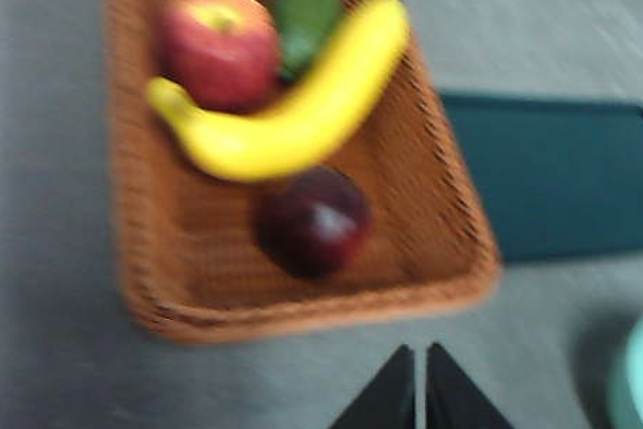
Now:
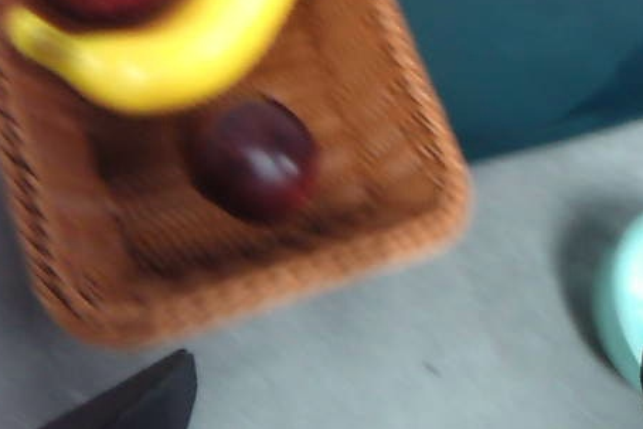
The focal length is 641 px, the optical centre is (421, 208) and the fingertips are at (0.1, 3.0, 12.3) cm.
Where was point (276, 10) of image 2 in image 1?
[350, 118]
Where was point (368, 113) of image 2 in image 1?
[414, 205]
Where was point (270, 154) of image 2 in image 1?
[333, 210]
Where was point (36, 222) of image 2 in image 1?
[137, 231]
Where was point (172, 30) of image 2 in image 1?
[269, 118]
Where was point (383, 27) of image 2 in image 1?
[435, 137]
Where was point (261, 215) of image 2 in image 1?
[313, 269]
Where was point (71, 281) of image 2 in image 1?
[156, 277]
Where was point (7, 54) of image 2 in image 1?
[145, 114]
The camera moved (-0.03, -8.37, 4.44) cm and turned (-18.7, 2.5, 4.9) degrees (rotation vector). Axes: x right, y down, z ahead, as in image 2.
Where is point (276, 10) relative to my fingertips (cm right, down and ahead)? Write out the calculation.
In image 1: (350, 118)
Lens distortion: small
Corrected for the turn = (350, 118) rotated by (18.7, -2.5, -4.9) degrees = (294, -107)
Parallax in y = -107 - 10 = -117 px
Pixels from centre = -107 - 208 = -315 px
Depth = (focal length * move down - pixels from centre * move ahead) / parallax = (641 * (-8.37) - (-315) * 4.44) / (-117) = (-5365.17 - (-1398.6)) / (-117) = -3966.57 / (-117) = 33.9 cm
Right of the camera = (x - centre x) * depth / focal length = (276 - 421) * 33.9 / 641 = -7.7 cm
Down from the camera = (y - centre y) * depth / focal length = (10 - 208) * 33.9 / 641 = -10.5 cm
Offset = (right, down, depth) - fingertips = (-7.7, -10.5, 33.9) - (0.1, 3.0, 12.3) = (-7.8, -13.5, 21.6) cm
Between the fingers? no
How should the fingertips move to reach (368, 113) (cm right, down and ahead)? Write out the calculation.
In image 1: (414, 205)
Lens distortion: small
Corrected for the turn = (414, 205) rotated by (18.7, -2.5, -4.9) degrees = (375, -10)
Parallax in y = -10 - 113 = -123 px
Pixels from centre = -10 - 208 = -218 px
Depth = (focal length * move down - pixels from centre * move ahead) / parallax = (641 * (-8.37) - (-218) * 4.44) / (-123) = (-5365.17 - (-967.92)) / (-123) = -4397.25 / (-123) = 35.8 cm
Right of the camera = (x - centre x) * depth / focal length = (368 - 421) * 35.8 / 641 = -3.0 cm
Down from the camera = (y - centre y) * depth / focal length = (113 - 208) * 35.8 / 641 = -5.3 cm
Offset = (right, down, depth) - fingertips = (-3.0, -5.3, 35.8) - (0.1, 3.0, 12.3) = (-3.1, -8.3, 23.5) cm
Between the fingers? no
